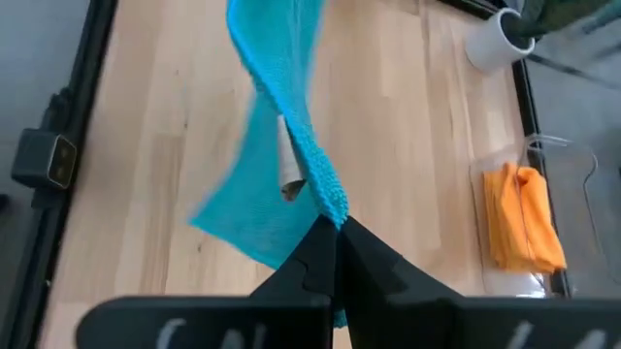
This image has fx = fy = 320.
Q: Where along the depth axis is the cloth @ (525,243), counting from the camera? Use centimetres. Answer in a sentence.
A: Measured from the camera, the cloth @ (525,243) is 44.3 centimetres away.
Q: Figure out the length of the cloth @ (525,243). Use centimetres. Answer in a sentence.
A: The actual length of the cloth @ (525,243) is close to 17.0 centimetres.
